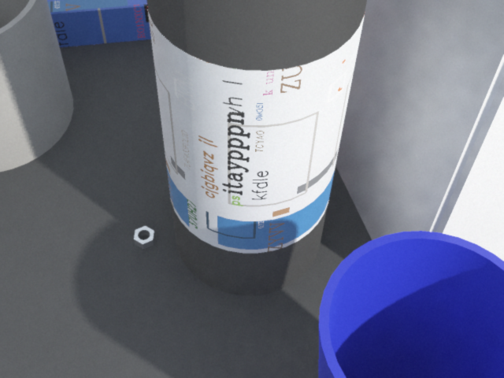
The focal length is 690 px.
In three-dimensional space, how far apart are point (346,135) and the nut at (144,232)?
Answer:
0.116 metres
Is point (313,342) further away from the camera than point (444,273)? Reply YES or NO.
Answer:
YES
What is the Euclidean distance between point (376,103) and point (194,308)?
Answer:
0.130 metres
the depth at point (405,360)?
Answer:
0.288 metres
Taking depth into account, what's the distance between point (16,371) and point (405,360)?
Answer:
0.172 metres
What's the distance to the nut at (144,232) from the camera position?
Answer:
0.356 metres
